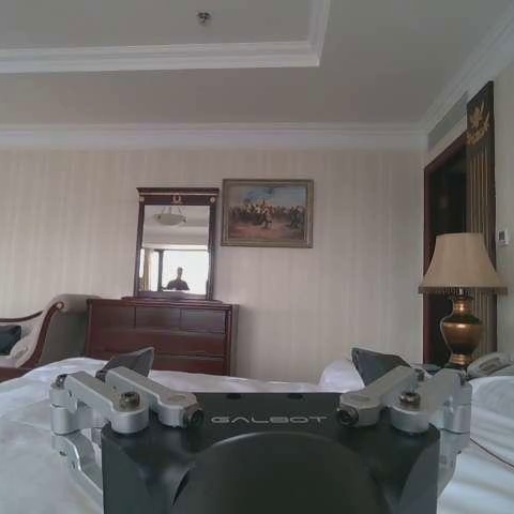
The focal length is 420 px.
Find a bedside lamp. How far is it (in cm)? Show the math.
Pixel: (460, 267)
Edges: (441, 236), (481, 337)
Apparent span = sqrt((481 - 441)**2 + (337 - 236)**2) = 109 px
Real span ~ 57.1 cm
Depth = focal length * real span / apparent span = 420 * 57.1 / 109 = 220.0 cm
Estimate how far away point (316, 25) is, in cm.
251.8
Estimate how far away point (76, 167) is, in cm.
395.1
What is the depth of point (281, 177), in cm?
374.1
